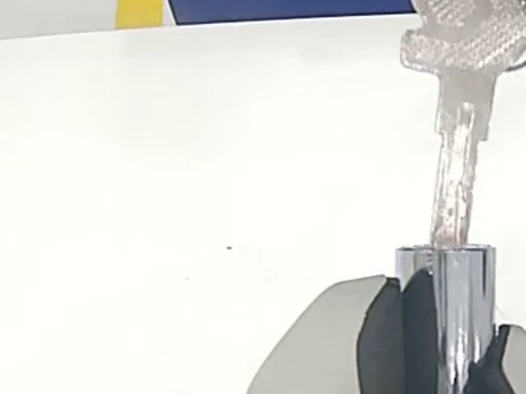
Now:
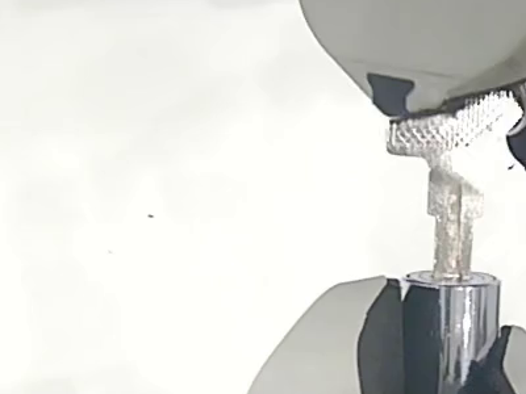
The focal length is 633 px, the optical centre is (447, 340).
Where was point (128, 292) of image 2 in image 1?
[199, 318]
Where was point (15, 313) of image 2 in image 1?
[90, 330]
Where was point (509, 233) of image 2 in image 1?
out of view
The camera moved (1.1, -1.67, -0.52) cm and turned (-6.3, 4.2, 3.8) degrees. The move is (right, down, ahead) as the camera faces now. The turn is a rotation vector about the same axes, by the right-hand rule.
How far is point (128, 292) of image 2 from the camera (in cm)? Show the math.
In image 1: (199, 318)
Lens distortion: small
With the camera's turn undone = (199, 318) rotated by (6.3, -4.2, -3.8) degrees = (138, 265)
Parallax in y = 265 - 292 = -27 px
Pixels from centre = 265 - 340 = -75 px
Depth = (focal length · move down - pixels from centre · move ahead) / parallax = (633 · (-1.67) - (-75) · (-0.52)) / (-27) = (-1057.11 - 39) / (-27) = -1096.11 / (-27) = 40.6 cm
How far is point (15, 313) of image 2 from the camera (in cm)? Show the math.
In image 1: (90, 330)
Lens distortion: too large to triangulate
Estimated depth ≈ 39.5 cm
